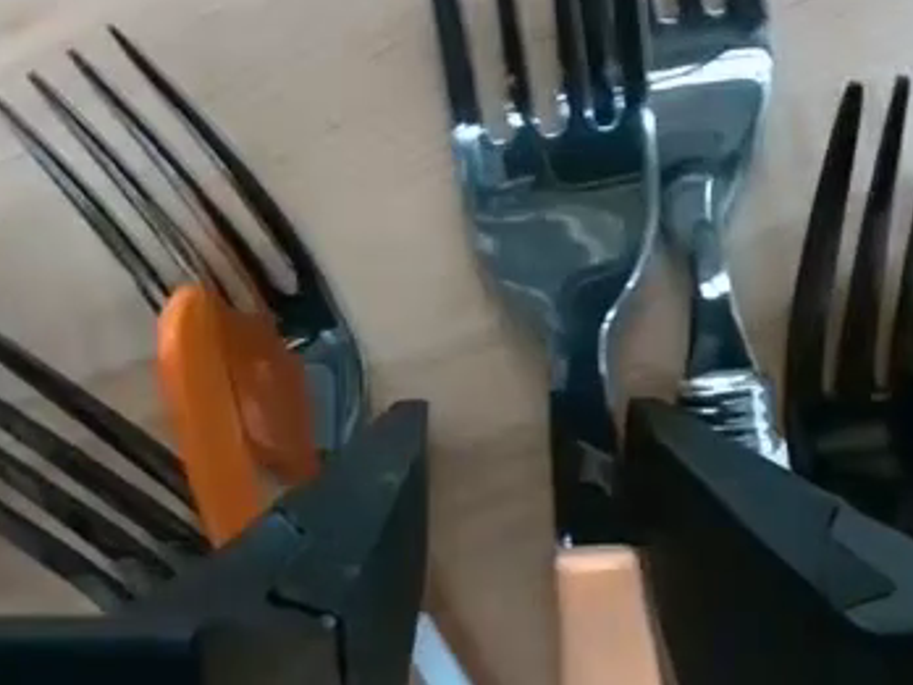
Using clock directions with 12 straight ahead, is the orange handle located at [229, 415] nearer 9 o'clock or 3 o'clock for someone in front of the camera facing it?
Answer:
3 o'clock
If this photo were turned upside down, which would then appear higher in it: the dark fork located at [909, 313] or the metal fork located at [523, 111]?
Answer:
the dark fork
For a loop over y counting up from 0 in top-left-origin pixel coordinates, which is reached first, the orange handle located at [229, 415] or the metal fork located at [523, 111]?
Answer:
the metal fork
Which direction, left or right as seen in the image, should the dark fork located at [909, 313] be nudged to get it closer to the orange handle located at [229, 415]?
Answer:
left
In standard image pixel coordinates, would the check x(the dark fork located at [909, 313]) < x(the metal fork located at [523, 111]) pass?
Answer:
no
